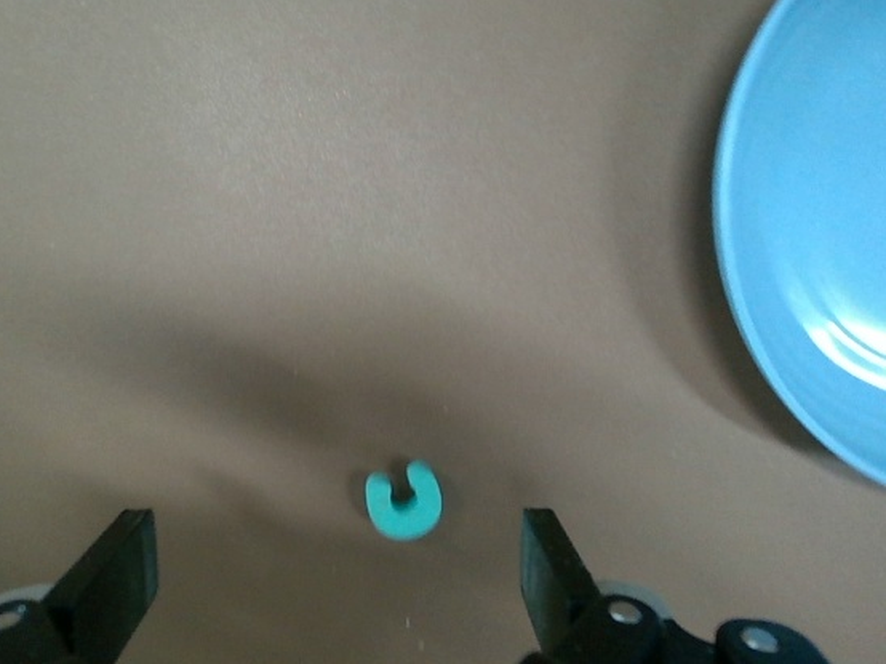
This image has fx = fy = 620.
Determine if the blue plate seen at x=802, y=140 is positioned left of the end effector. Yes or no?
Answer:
No.
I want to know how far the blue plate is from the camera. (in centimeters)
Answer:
20.5 cm.
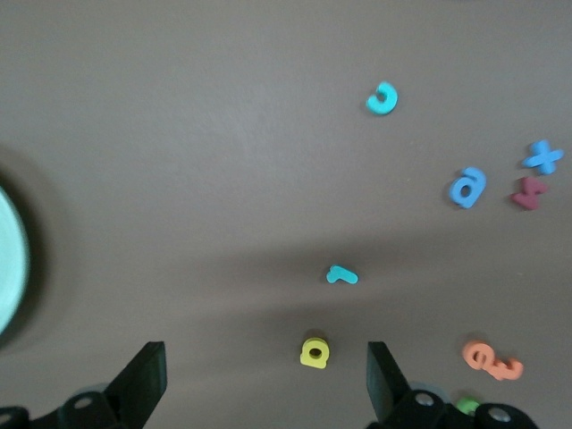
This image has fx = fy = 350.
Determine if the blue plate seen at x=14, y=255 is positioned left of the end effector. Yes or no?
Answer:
Yes.
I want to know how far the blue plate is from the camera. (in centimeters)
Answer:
28.5 cm.
